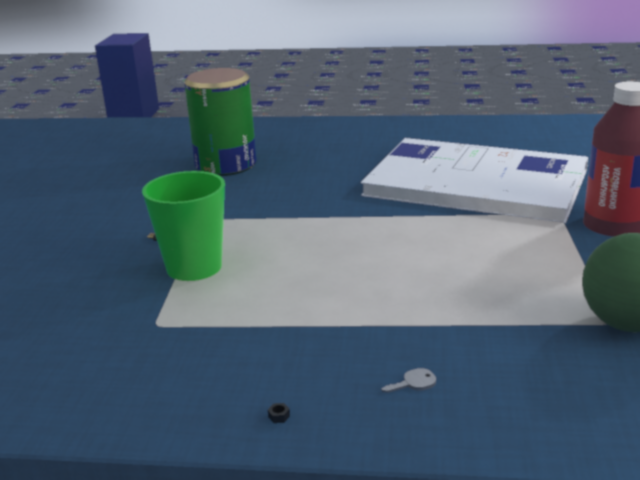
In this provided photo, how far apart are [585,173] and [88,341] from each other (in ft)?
1.85

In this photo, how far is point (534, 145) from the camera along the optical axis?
97.1 cm

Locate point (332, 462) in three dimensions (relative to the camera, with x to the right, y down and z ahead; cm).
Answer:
(0.8, 13.8, 49.4)

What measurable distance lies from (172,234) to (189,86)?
26.8cm

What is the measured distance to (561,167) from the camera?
33.99 inches

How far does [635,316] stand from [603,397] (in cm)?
7.0

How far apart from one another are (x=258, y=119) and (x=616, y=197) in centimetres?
53.9

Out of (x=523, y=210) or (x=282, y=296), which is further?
(x=523, y=210)

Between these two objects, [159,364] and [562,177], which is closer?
[159,364]

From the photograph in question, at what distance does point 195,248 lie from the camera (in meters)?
0.69

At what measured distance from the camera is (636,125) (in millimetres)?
704

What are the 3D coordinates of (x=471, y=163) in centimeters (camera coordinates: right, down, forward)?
(16.8, -8.5, 88.6)

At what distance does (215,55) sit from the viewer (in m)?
5.09

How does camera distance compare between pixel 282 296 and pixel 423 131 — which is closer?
pixel 282 296

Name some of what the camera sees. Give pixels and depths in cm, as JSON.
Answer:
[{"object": "cup", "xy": [188, 222], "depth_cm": 67.3}, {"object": "nut", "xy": [278, 412], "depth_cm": 53.9}]

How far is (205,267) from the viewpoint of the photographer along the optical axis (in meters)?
0.70

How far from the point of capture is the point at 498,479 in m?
0.48

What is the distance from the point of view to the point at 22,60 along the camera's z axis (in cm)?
521.4
